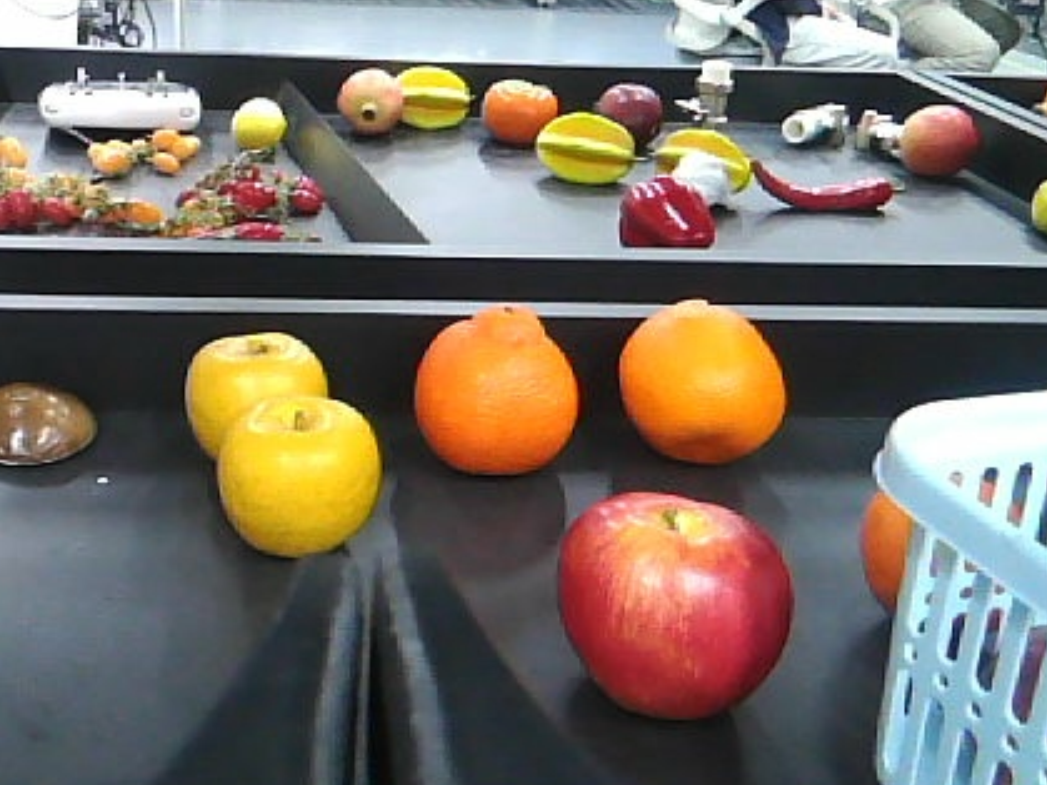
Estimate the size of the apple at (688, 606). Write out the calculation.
True span ≈ 9.3 cm
Edge pixels: (560, 606), (790, 606)
Span in pixels = 790 - 560 = 230 px
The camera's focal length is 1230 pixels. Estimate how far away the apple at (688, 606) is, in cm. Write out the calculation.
Depth = focal length * true span / span in pixels = 1230 * 9.3 / 230 = 49.7 cm
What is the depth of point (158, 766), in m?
0.480
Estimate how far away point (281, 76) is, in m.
1.508
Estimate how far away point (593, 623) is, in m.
0.513
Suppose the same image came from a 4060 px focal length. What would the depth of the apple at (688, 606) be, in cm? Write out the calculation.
Depth = focal length * true span / span in pixels = 4060 * 9.3 / 230 = 164.2 cm
